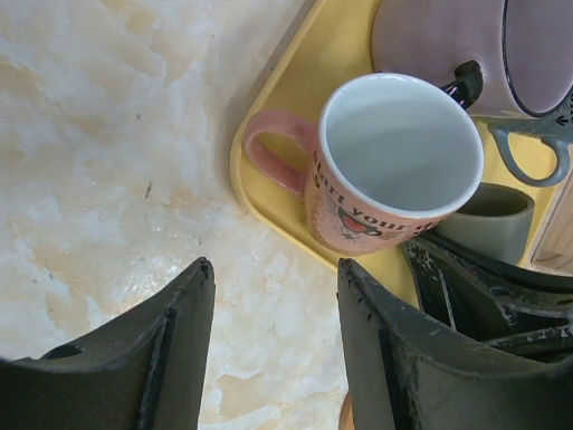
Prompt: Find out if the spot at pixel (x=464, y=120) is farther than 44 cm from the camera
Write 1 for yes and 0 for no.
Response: 0

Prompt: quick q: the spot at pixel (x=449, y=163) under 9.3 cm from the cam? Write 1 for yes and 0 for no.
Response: 0

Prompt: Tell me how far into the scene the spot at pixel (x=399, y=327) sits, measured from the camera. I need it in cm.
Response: The depth of the spot at pixel (x=399, y=327) is 8.8 cm.

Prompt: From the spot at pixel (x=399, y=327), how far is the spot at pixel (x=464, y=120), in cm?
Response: The spot at pixel (x=399, y=327) and the spot at pixel (x=464, y=120) are 12.8 cm apart.

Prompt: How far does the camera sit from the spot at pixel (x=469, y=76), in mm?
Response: The spot at pixel (x=469, y=76) has a depth from the camera of 204 mm.

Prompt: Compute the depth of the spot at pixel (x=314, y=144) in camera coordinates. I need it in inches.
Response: Relative to the camera, the spot at pixel (x=314, y=144) sits at a depth of 7.1 in.

